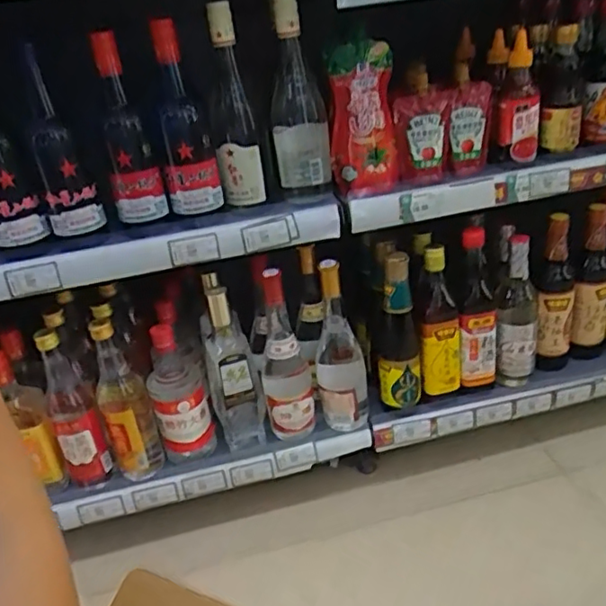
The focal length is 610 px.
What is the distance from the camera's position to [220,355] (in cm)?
83.3

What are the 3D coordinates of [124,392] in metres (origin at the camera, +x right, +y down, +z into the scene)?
(-0.251, 0.126, 0.857)

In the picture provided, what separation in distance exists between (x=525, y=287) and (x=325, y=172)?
0.355 m

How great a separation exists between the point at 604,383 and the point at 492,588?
0.393 meters

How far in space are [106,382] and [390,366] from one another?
1.337 ft

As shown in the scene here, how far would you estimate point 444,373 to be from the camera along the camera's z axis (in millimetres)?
940

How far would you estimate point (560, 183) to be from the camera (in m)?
0.880

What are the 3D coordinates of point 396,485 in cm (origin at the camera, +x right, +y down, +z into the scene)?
(15.2, 29.5, 98.6)

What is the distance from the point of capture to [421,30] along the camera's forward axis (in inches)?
32.48

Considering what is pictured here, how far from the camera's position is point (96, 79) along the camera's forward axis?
0.718 m

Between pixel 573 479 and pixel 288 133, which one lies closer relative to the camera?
pixel 288 133

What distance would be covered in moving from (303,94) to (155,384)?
444 millimetres

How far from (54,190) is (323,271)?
0.357m

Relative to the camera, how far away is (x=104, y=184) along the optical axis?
0.762 metres

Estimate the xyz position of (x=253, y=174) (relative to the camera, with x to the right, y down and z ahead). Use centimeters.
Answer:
(-6.5, -16.7, 79.6)

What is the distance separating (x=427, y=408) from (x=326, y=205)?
0.366m

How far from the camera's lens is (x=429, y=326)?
89.9 centimetres

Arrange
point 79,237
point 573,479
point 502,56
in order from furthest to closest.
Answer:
point 573,479, point 502,56, point 79,237

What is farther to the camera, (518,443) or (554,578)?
(518,443)

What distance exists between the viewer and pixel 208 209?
80.0 cm

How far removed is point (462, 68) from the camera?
0.829 m

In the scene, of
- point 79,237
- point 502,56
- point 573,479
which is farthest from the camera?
point 573,479

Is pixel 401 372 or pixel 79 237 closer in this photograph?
pixel 79 237
